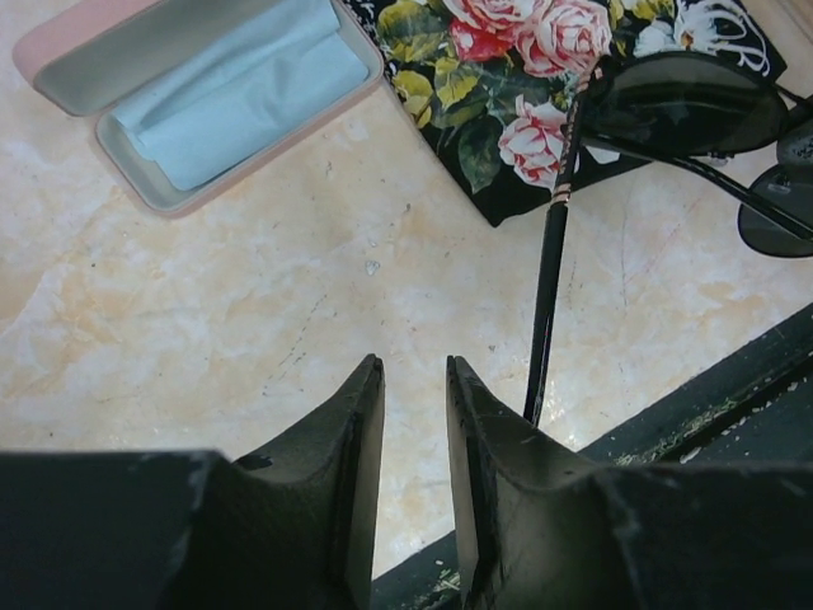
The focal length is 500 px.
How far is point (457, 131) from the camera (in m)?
0.300
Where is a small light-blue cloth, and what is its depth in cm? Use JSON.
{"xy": [230, 102], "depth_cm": 28.6}
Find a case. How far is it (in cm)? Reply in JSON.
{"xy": [106, 47], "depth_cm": 21.6}
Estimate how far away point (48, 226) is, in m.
0.272
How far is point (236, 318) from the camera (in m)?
0.286
